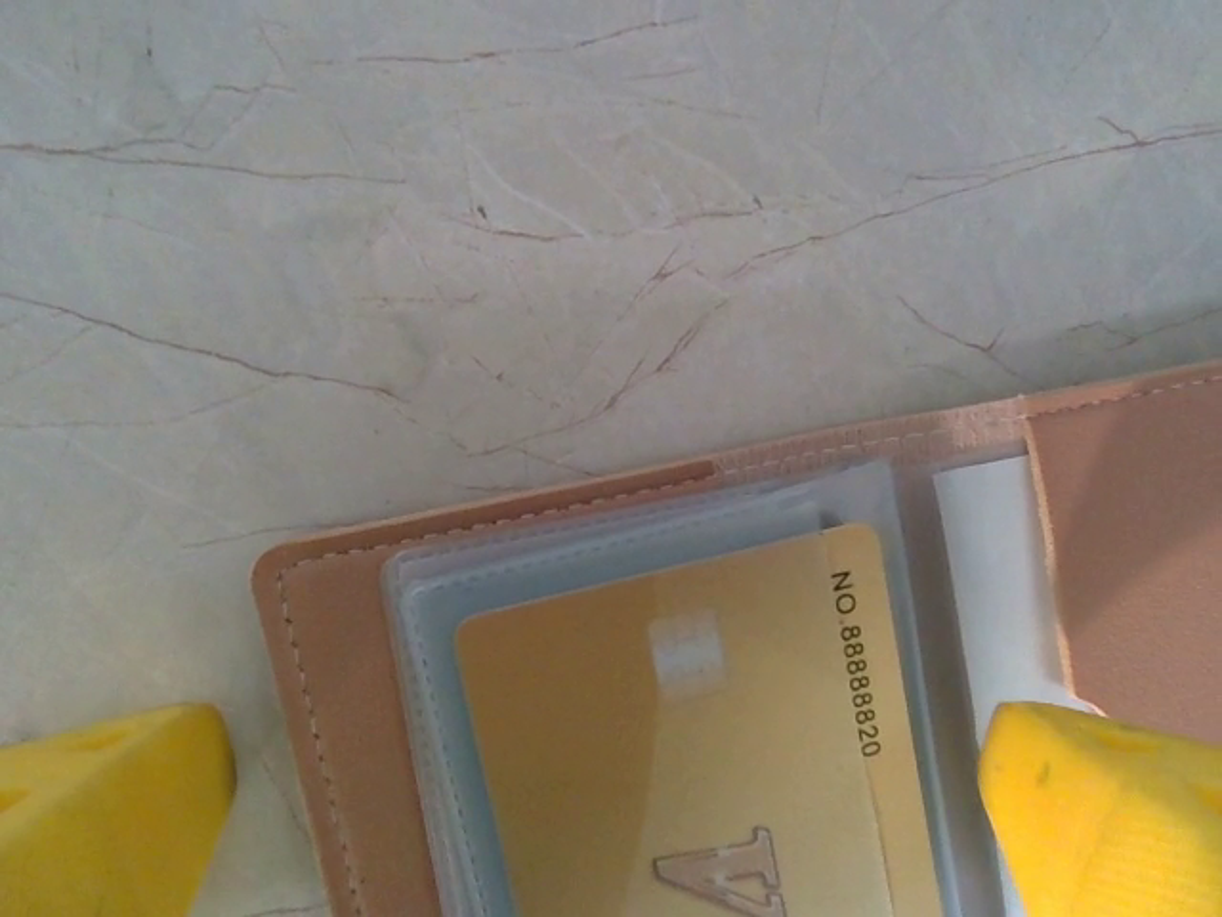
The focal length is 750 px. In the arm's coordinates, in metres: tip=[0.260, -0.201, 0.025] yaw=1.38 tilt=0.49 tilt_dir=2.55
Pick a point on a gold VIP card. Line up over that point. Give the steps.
Gold VIP card: pixel (673, 734)
Where the gripper would land: (606, 744)
Error right in the image: about 0.008 m
Error up in the image: about 0.002 m
Image right, in the arm's axes = (cos(yaw), sin(yaw)) = (cos(1.38), sin(1.38)) = (0.190, 0.982)
Image up, in the arm's axes = (-sin(yaw), cos(yaw)) = (-0.982, 0.190)
Move = error right * image right + error up * image up = 0.008 * (0.190, 0.982) + 0.002 * (-0.982, 0.190) = (0.000, 0.008) m
Target = tip + move = (0.260, -0.201) + (0.000, 0.008) = (0.260, -0.193) m
Distance to move = sqrt(0.000^2 + 0.008^2) = 0.008 m
Lined up before moving (within 0.02 m)? 0.008 < 0.02, so yes
